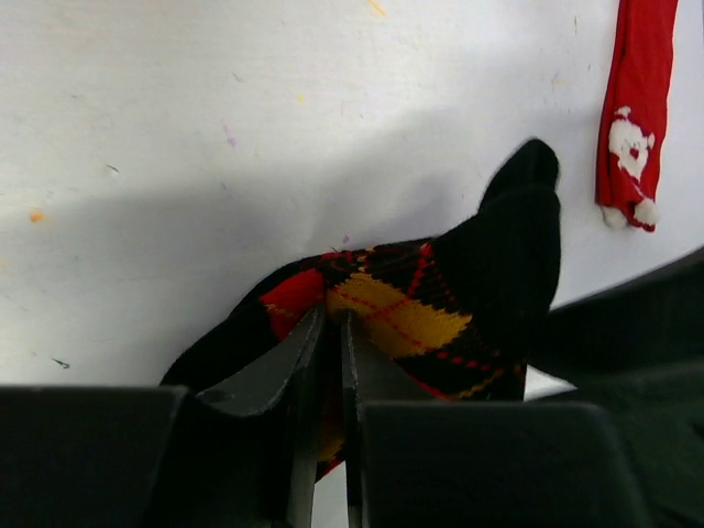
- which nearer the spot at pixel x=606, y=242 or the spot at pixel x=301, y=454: the spot at pixel x=301, y=454
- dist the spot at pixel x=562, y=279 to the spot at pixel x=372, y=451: 26.9cm
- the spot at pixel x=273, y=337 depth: 13.4cm
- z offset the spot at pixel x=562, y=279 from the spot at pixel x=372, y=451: 23.5cm
